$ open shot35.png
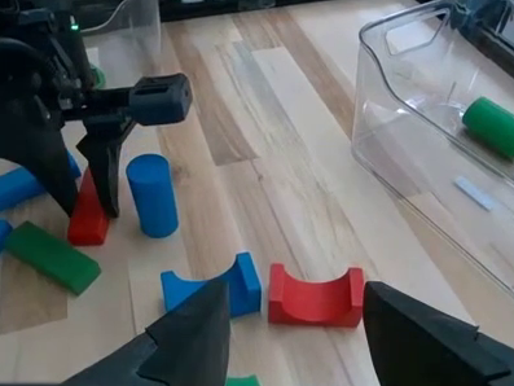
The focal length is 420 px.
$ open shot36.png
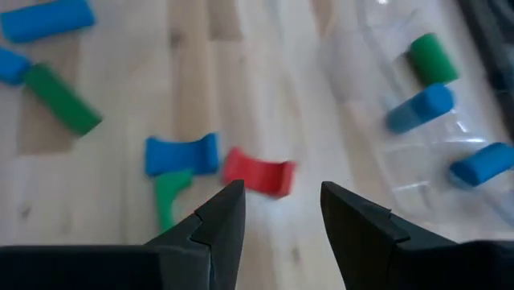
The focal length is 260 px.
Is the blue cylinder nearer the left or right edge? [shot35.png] left
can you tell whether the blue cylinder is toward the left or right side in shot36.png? right
